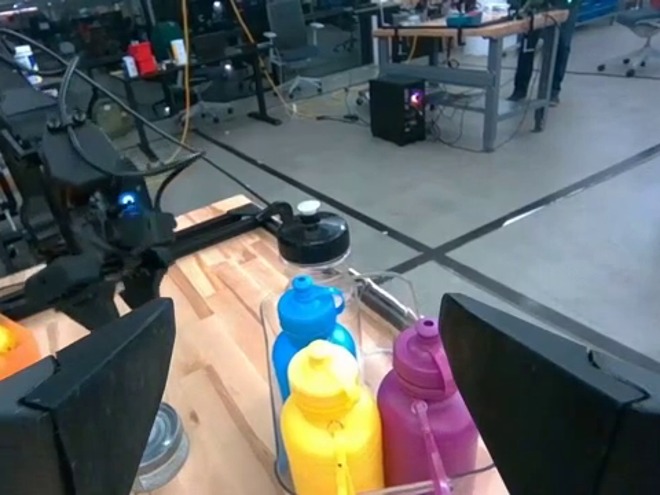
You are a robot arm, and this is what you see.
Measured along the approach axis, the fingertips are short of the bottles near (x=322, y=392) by 14cm.
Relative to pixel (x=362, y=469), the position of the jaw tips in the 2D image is higher.
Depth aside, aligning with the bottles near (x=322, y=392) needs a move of 2cm right and 13cm down.
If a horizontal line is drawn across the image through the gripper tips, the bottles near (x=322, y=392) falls below it.
